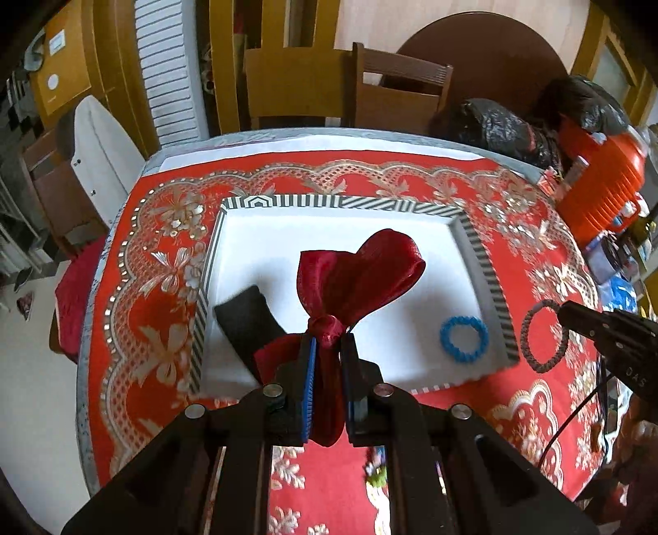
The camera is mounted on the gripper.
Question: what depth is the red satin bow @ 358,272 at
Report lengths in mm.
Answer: 138 millimetres.

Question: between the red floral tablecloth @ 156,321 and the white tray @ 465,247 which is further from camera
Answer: The white tray.

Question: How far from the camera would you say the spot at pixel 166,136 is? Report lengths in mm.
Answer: 753 millimetres.

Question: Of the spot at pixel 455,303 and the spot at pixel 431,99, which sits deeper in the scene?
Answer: The spot at pixel 431,99.

